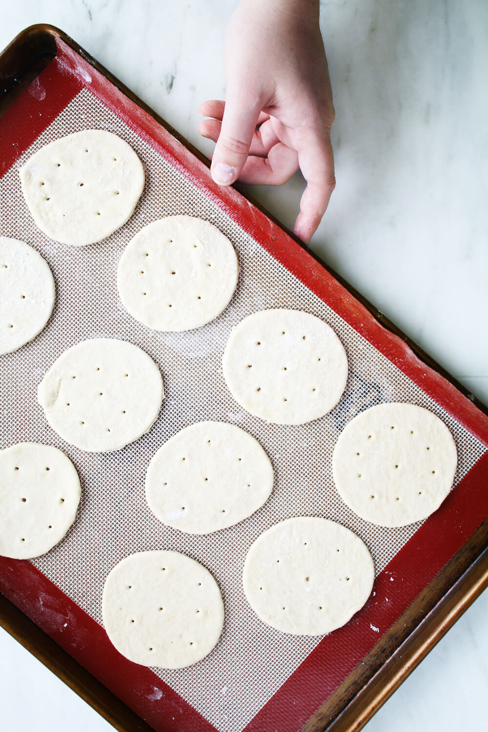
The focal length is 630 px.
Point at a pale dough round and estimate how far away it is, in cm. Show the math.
Position in the image: (308, 576)
Opposite edges: (243, 582), (374, 569)
Apparent size = √((374 - 243)² + (582 - 569)²) = 132 px
Real size ≈ 8.5 cm
Distance = focal length · real size / apparent size = 630 · 8.5 / 132 = 40.6 cm
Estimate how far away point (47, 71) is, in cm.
40.1
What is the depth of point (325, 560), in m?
0.409
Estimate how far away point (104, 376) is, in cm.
40.7
